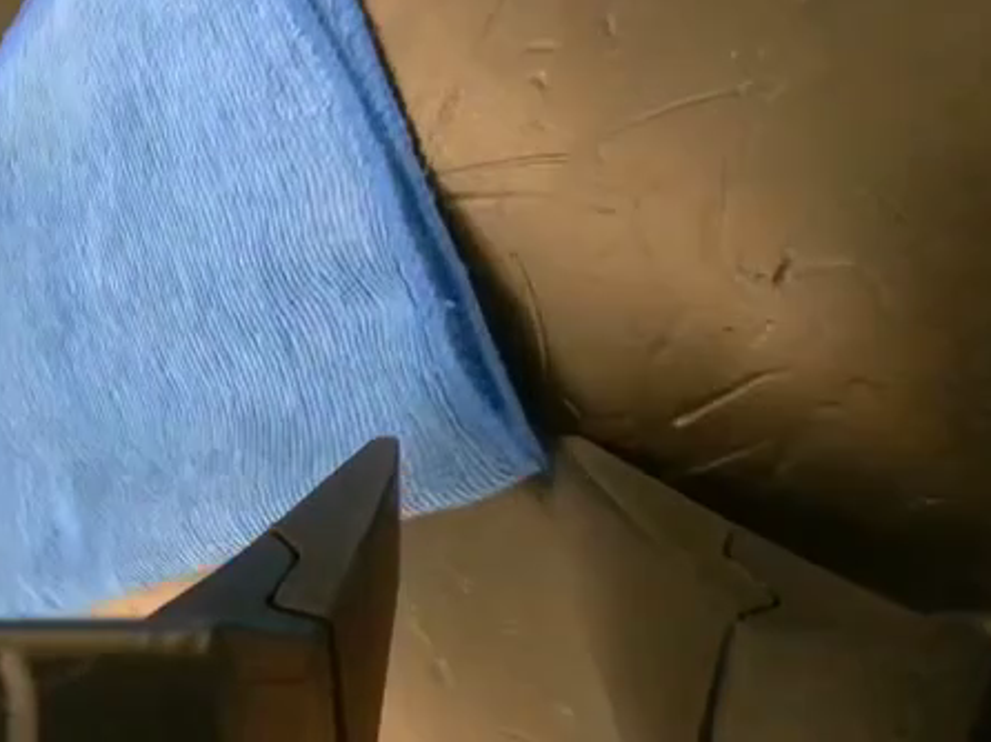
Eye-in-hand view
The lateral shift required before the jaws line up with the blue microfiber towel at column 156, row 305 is 2.4 inches to the left.
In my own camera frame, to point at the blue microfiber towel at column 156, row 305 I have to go up.
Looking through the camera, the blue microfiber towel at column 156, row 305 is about 5.6 inches away.
